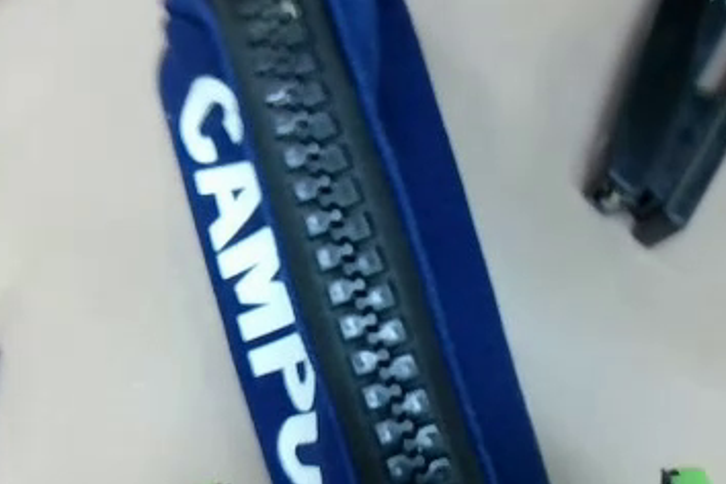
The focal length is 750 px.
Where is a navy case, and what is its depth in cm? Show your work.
Position in the image: (464, 292)
Edge pixels: (225, 324), (484, 262)
Size in pixels = √((484 − 225)² + (324 − 262)²) = 266 px
Actual size ≈ 8.3 cm
Distance = focal length × actual size / size in pixels = 750 × 8.3 / 266 = 23.4 cm
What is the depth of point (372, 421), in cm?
15.5
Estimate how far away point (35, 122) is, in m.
0.24
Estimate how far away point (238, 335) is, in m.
0.23
